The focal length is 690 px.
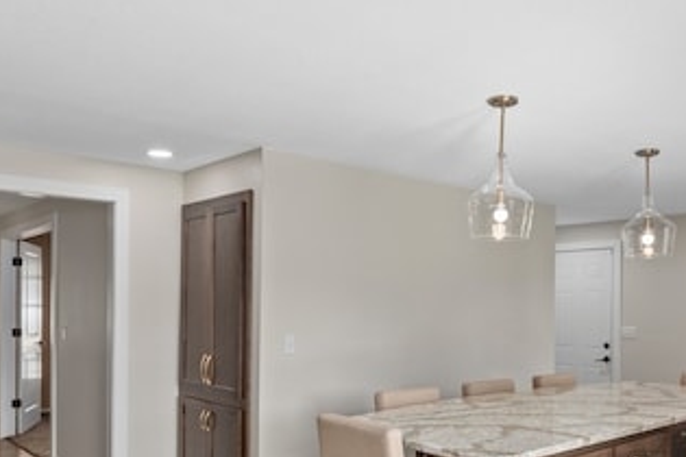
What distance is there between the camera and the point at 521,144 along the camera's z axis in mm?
3900

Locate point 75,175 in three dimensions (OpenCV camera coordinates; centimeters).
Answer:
(-166, -31, 453)

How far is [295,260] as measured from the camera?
4.20 metres

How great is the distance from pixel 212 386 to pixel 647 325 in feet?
14.5

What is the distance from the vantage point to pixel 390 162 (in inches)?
173

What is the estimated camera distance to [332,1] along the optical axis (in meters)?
2.20

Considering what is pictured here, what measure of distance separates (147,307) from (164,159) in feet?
3.25

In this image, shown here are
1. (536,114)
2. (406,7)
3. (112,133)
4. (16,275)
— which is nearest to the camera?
(406,7)

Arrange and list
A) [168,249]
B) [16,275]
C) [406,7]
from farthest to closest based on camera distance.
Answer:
[16,275], [168,249], [406,7]

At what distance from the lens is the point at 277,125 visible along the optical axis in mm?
3636

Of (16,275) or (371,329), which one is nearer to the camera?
(371,329)

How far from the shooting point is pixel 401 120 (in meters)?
3.47

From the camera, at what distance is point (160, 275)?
480 cm

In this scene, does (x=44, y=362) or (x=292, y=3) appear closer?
(x=292, y=3)

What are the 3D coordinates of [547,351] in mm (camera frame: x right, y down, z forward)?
(1775, 1066, 5756)

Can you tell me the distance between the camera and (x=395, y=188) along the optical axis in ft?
15.7

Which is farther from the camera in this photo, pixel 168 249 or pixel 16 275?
pixel 16 275

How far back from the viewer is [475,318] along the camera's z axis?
17.1 feet

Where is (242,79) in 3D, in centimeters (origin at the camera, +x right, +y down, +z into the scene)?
(-40, -60, 296)

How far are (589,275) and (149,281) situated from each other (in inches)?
183

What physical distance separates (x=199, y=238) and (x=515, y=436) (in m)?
2.82

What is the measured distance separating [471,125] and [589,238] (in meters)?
4.21

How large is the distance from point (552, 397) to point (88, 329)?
11.2 ft
